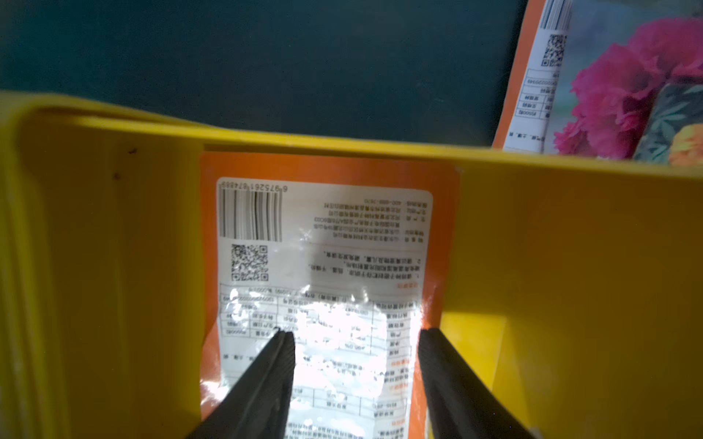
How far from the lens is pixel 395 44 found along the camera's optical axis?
164mm

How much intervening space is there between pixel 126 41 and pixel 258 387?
28.4 centimetres

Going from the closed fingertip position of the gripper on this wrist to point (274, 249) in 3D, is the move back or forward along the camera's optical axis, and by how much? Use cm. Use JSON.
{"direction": "forward", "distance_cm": 3.4}

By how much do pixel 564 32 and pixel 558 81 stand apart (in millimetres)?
26

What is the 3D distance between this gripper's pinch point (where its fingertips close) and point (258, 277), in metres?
0.07

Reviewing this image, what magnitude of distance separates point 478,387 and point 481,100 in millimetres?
152

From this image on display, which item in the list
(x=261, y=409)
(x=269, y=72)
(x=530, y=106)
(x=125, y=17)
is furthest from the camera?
(x=125, y=17)

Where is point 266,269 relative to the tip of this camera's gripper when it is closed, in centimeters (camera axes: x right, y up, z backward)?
(-5.0, 2.1, -3.6)

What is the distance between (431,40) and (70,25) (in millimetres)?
315

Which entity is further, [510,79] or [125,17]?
[125,17]

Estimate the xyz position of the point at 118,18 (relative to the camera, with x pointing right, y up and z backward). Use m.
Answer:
(-0.197, 0.151, -0.208)

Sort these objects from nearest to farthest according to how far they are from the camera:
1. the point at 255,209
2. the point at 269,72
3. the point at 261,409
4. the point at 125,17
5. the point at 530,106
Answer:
the point at 261,409 → the point at 255,209 → the point at 530,106 → the point at 269,72 → the point at 125,17

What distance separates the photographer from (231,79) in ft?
0.64

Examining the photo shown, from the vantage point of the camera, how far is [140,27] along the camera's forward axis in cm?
20.5

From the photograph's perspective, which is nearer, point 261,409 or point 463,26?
point 261,409

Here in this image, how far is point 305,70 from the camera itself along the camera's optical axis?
180mm

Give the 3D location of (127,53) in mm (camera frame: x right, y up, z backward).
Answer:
(-192, 125, -211)

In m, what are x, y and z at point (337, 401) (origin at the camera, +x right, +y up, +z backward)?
(-0.007, -0.094, -0.129)

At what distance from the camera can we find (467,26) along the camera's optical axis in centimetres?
15.4

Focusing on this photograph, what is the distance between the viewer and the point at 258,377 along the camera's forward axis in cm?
6.8

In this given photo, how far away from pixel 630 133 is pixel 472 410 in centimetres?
17.4

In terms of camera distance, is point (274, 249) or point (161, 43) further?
point (161, 43)

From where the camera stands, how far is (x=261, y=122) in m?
0.19

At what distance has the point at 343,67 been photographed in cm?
17.4

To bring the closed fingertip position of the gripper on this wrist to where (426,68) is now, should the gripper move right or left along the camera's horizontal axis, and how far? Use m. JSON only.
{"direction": "right", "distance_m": 0.045}

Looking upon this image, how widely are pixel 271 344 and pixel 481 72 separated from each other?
7.10 inches

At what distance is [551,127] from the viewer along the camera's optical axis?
0.487 feet
